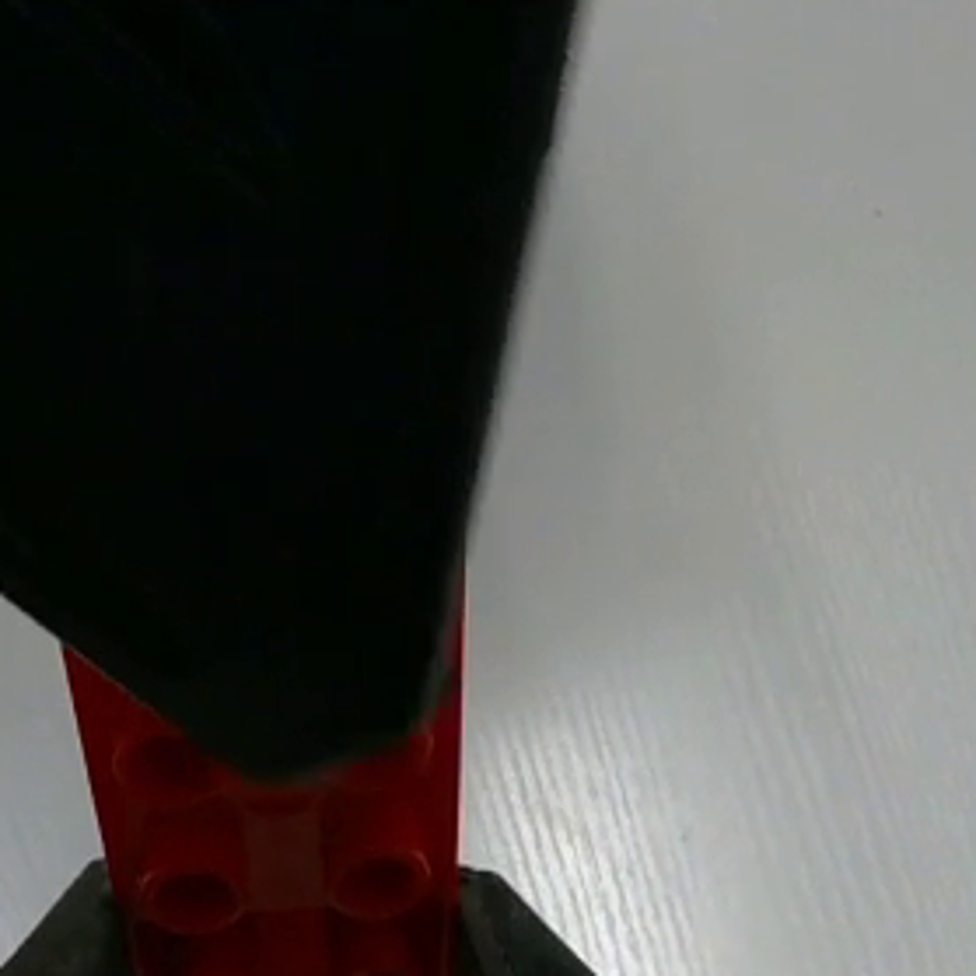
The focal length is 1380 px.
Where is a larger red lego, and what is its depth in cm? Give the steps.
Pixel: (278, 897)
Opposite edges: (106, 844), (455, 851)
Apparent size = √((455 − 106)² + (851 − 844)²) = 349 px
Real size ≈ 3.1 cm
Depth = focal length × real size / apparent size = 1380 × 3.1 / 349 = 12.3 cm
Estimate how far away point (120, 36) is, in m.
0.049
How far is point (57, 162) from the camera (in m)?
0.053
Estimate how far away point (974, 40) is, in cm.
25.9
